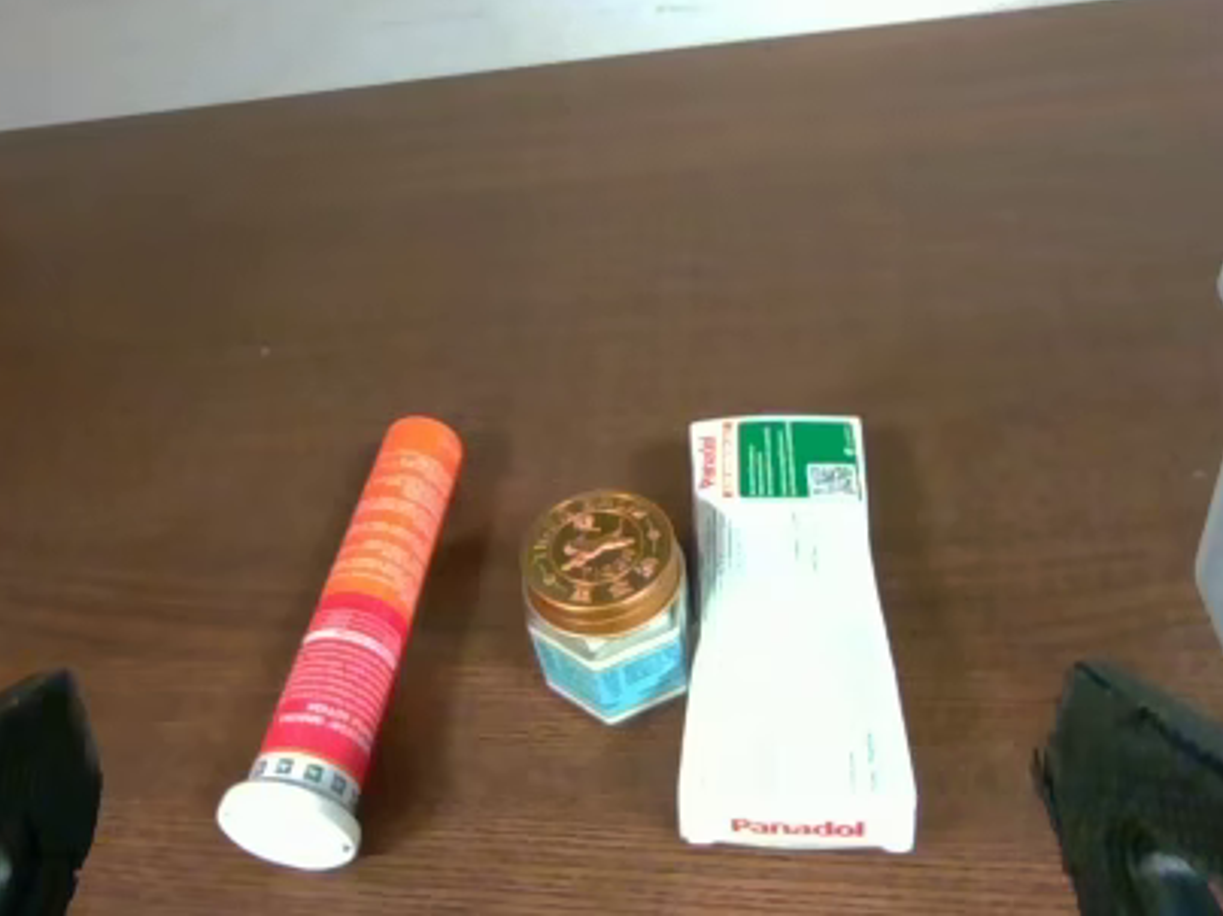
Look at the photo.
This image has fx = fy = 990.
How wide do my fingers need to spread to hold the container near (608,608)? -> Close to 40mm.
What's the distance from my viewpoint to the container near (608,608)? -> 235mm from the camera.
length the container near (608,608) please -> Roughly 60mm.
